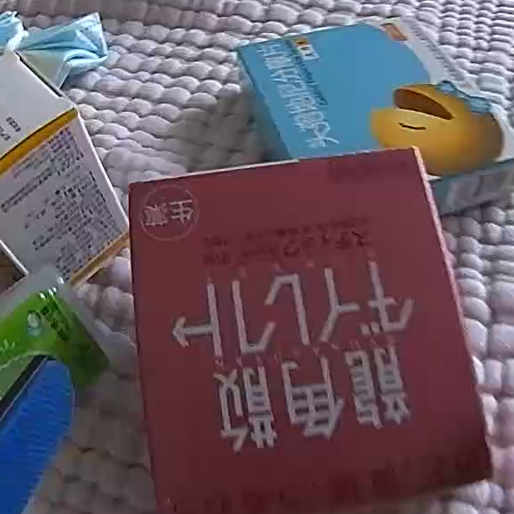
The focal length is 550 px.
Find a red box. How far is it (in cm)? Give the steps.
Pixel: (301, 336)
Edges: (138, 362), (462, 315)
Apparent span = sqrt((462 - 138)**2 + (362 - 315)**2) = 327 px
Actual span ~ 7.7 cm
Depth = focal length * actual span / apparent span = 550 * 7.7 / 327 = 13.0 cm
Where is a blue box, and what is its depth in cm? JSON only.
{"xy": [381, 104], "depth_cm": 18.9}
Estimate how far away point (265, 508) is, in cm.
10.9
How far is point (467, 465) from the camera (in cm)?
11.4
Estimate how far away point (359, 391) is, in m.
0.120
